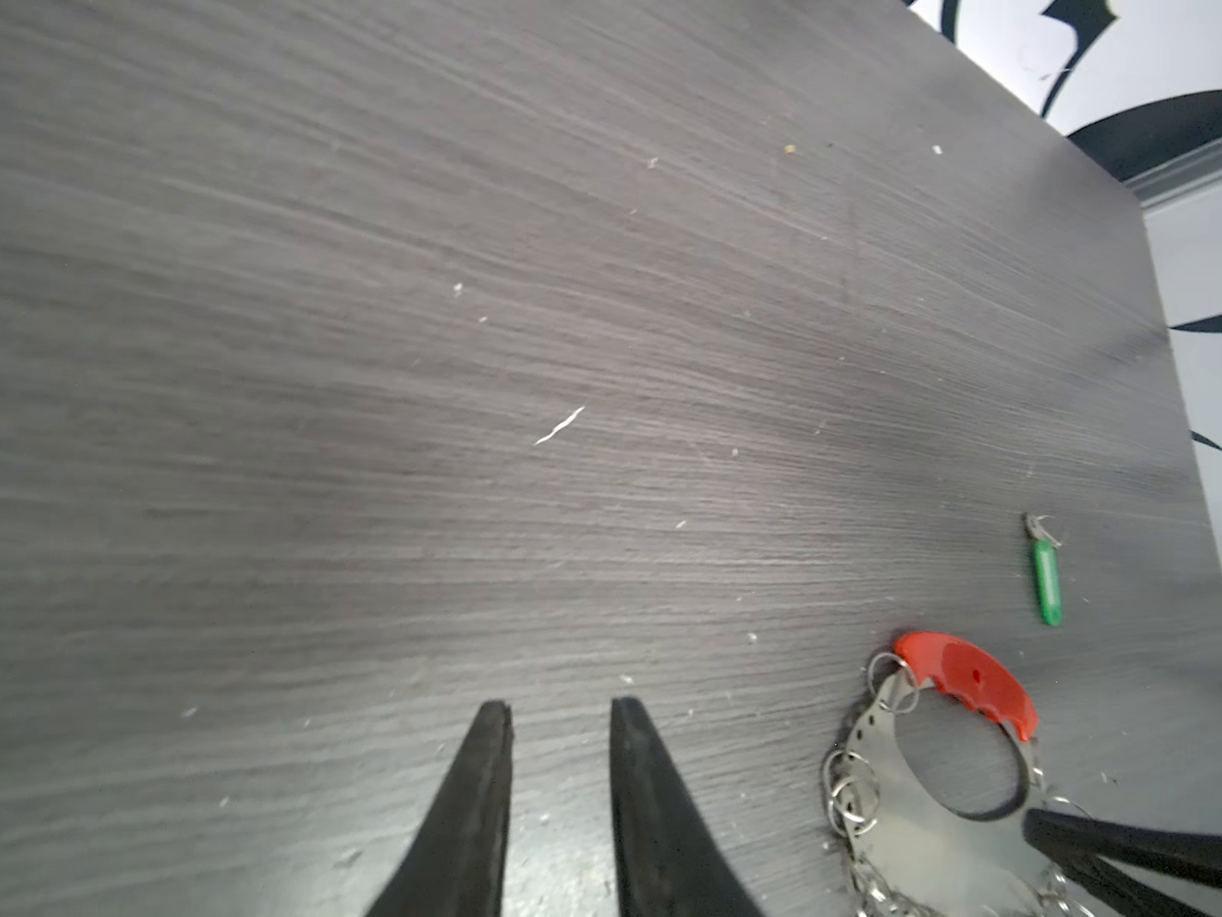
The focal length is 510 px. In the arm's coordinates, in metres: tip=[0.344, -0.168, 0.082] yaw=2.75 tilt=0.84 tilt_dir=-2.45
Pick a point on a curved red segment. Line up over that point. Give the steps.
Curved red segment: at (963, 670)
Where the gripper would land: (452, 675)
Error right in the picture ≈ 0.262 m
Error up in the picture ≈ -0.017 m
Picture right, in the arm's axes = (cos(yaw), sin(yaw)) = (cos(2.75), sin(2.75)) = (-0.924, 0.382)
Picture up, in the arm's axes = (-sin(yaw), cos(yaw)) = (-0.382, -0.924)
Move = error right · picture right + error up · picture up = 0.262 · (-0.924, 0.382) + (-0.017) · (-0.382, -0.924) = (-0.236, 0.116) m
New position = tip + move = (0.344, -0.168) + (-0.236, 0.116) = (0.108, -0.052) m
Distance to move = √((-0.236)² + 0.116²) = 0.263 m
Lined up already (within 0.02 m)? 0.263 ≥ 0.02, so no
